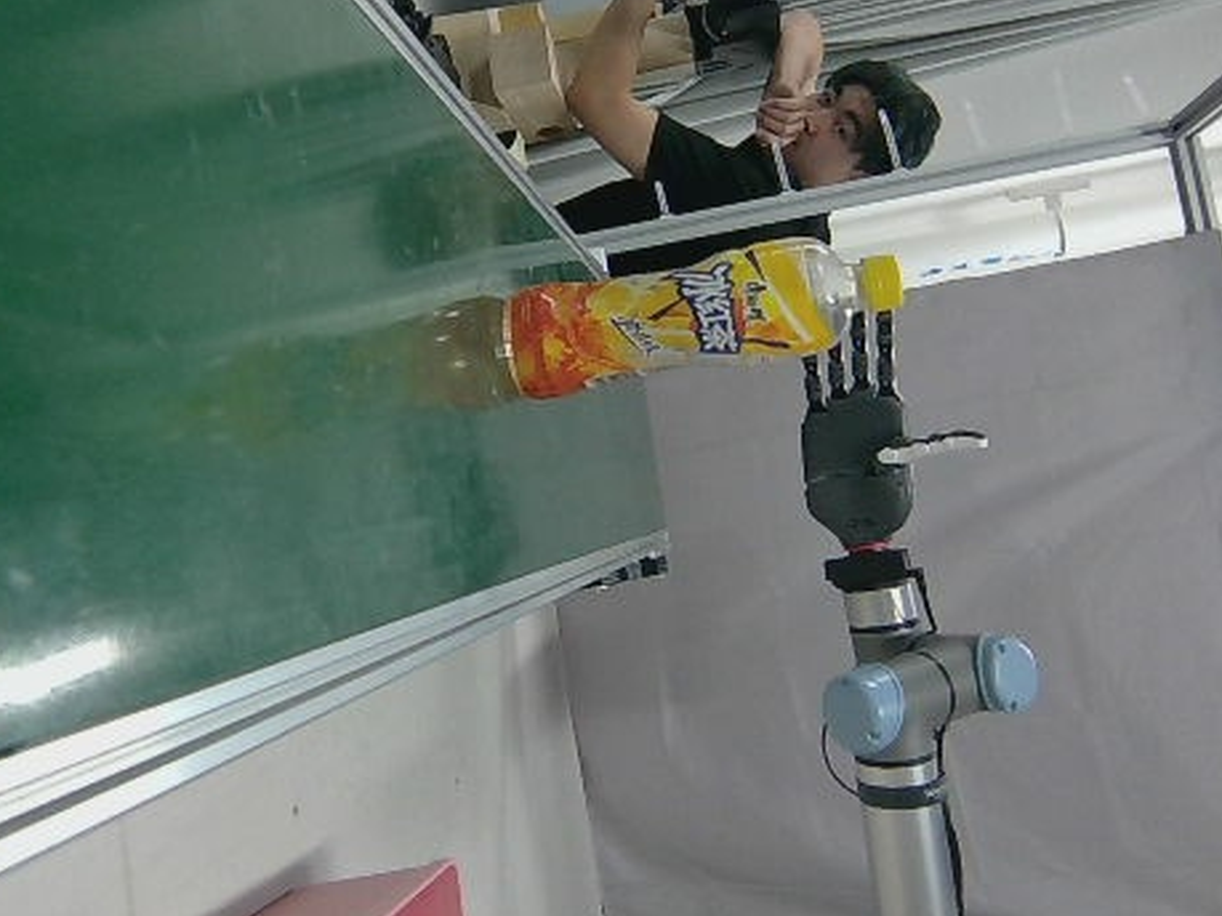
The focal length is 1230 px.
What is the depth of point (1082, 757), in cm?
151.9
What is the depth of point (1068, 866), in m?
1.51
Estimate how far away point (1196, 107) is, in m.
1.45
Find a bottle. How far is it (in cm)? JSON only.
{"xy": [587, 331], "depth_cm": 70.8}
